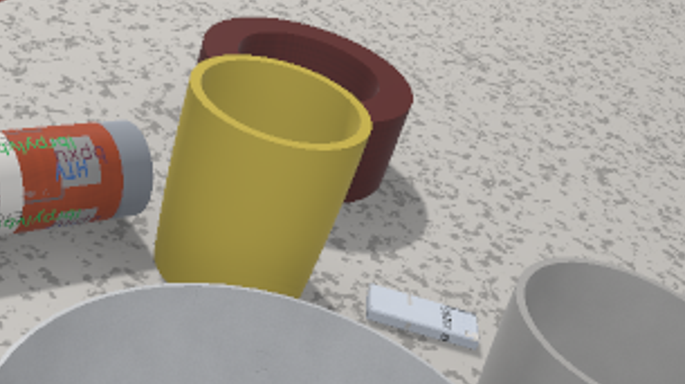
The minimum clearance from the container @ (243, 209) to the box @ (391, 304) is 3 cm.
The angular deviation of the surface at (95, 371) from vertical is 34°.
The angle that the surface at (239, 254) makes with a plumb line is 3°.
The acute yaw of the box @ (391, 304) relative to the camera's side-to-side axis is 2°.
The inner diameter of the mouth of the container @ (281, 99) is 7 cm.
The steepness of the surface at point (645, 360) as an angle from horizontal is 85°.
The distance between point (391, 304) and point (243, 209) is 10 cm.
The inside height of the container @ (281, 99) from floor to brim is 8 cm.
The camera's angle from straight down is 62°.
